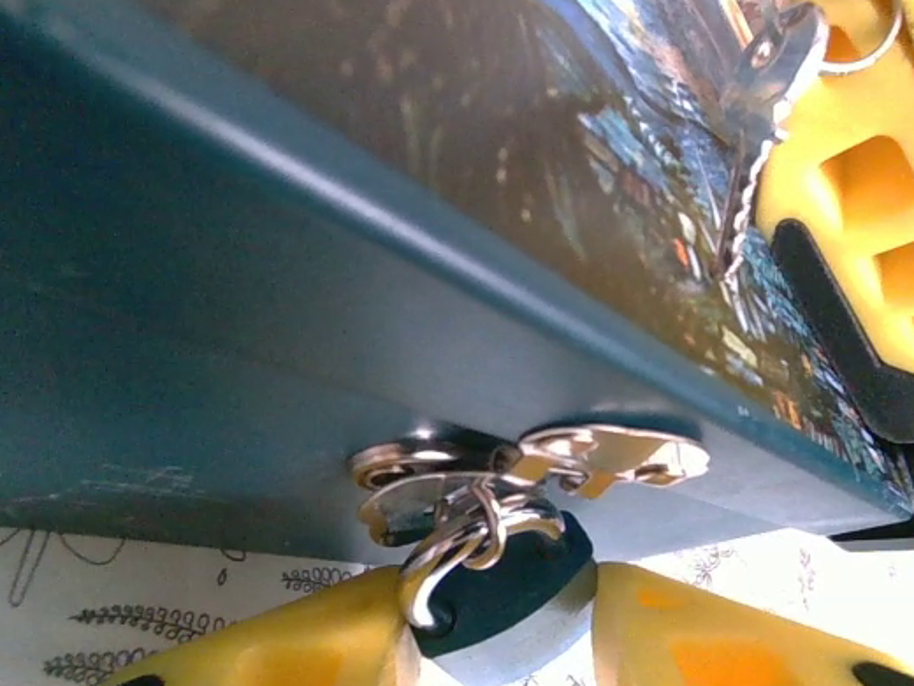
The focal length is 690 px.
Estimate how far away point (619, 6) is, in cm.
7.5
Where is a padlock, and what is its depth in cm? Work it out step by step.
Location: (496, 604)
Edges: (429, 657), (593, 565)
Span in pixels = sqrt((593 - 429)**2 + (657 - 565)**2) = 188 px
Real span ~ 2.2 cm
Depth = focal length * real span / span in pixels = 690 * 2.2 / 188 = 8.1 cm
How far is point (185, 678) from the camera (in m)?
0.064
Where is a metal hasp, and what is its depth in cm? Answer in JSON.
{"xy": [531, 465], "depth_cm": 6.6}
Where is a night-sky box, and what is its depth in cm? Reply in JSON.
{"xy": [366, 185], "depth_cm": 3.6}
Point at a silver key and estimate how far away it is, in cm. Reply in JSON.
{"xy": [767, 88], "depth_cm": 7.5}
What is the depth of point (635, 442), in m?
0.062
